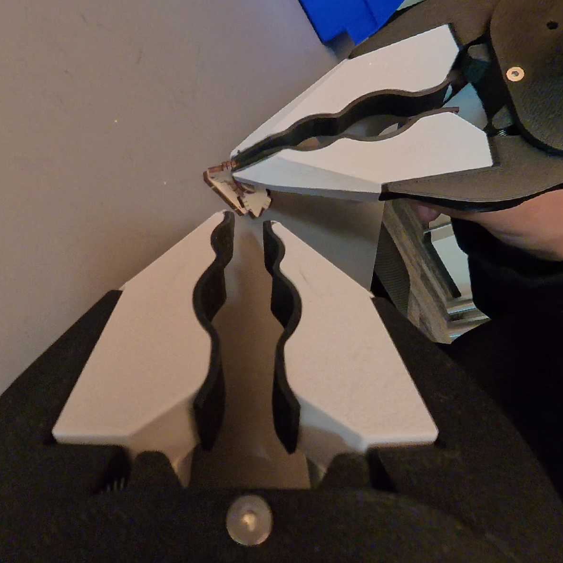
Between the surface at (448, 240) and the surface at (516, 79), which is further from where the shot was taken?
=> Measured from the camera, the farther of the surface at (516, 79) and the surface at (448, 240) is the surface at (448, 240).
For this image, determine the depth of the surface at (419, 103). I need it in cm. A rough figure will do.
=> The camera sees the surface at (419, 103) at a depth of 16 centimetres.
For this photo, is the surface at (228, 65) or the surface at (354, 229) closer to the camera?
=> Comparing how far the surface at (228, 65) and the surface at (354, 229) are from the camera, the nearer is the surface at (228, 65).
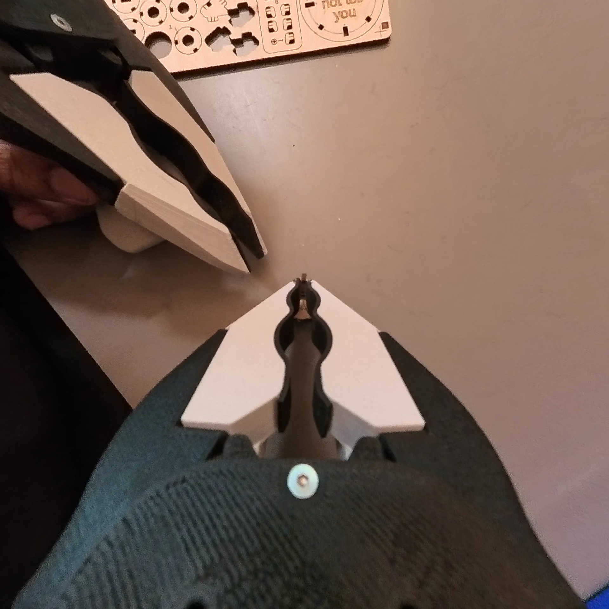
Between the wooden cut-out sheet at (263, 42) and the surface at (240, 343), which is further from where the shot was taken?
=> Measured from the camera, the farther of the surface at (240, 343) and the wooden cut-out sheet at (263, 42) is the wooden cut-out sheet at (263, 42).
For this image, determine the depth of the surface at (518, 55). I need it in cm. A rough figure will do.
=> The camera sees the surface at (518, 55) at a depth of 17 centimetres.
